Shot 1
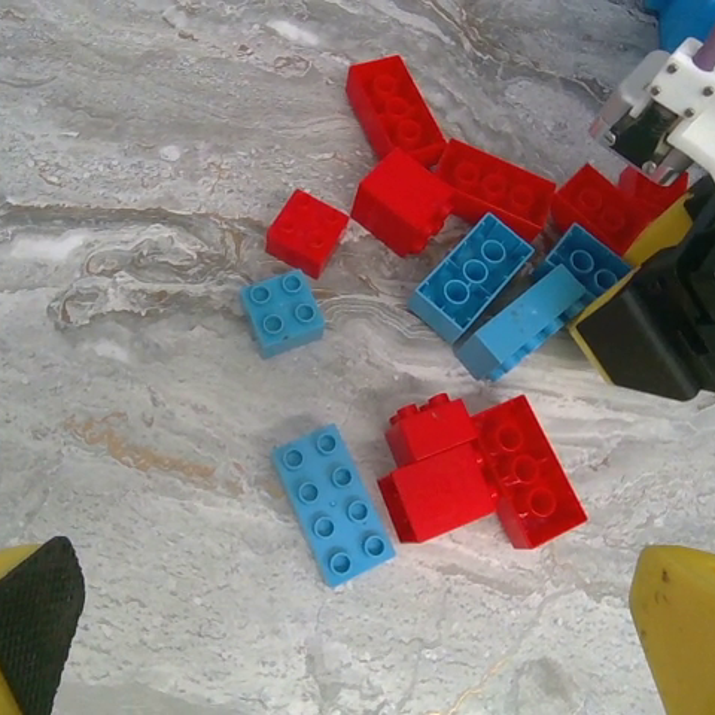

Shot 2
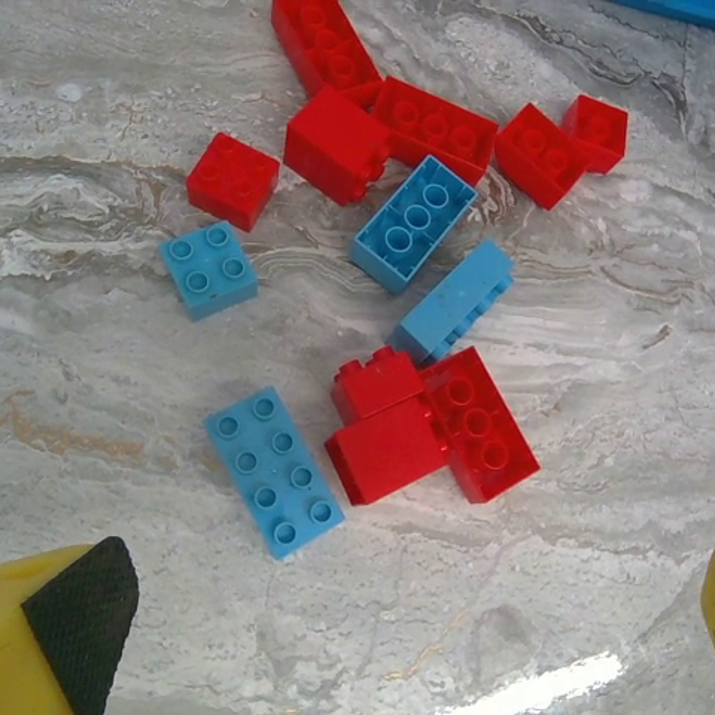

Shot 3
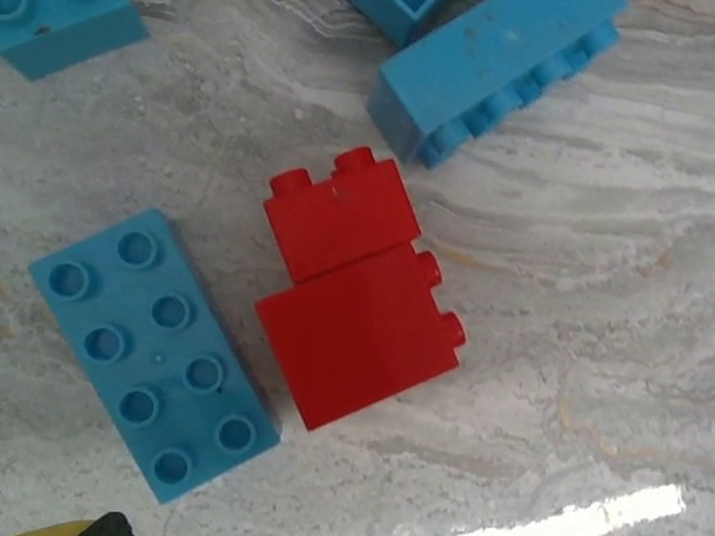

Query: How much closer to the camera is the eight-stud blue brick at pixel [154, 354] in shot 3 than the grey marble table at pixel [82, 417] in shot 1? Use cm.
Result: 12.1 centimeters
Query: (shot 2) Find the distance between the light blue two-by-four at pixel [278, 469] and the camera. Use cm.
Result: 23.6 centimeters
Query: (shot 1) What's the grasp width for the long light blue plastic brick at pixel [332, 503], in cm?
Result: 3.2 centimeters
